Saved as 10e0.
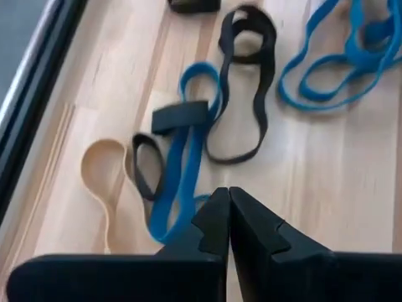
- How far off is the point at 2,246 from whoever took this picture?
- Somewhere near 22.8 cm.
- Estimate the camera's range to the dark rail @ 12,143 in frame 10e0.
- Its depth is about 23.6 cm.
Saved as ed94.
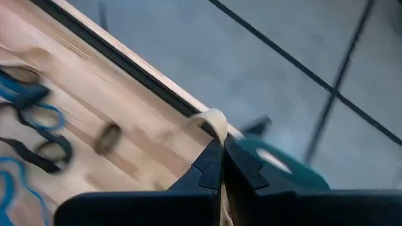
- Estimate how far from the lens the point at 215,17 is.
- 167.7 cm from the camera.
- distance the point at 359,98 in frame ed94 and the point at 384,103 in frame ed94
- About 30.8 cm, straight-line.
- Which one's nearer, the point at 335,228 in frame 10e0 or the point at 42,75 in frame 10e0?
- Pretty sure it's the point at 335,228 in frame 10e0.
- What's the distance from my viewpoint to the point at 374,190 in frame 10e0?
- 21.6 cm.
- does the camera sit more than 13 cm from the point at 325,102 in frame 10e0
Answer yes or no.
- yes
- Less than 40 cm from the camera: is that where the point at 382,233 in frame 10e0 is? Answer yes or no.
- yes
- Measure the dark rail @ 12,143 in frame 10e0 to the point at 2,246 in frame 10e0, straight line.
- The distance is about 8.8 cm.
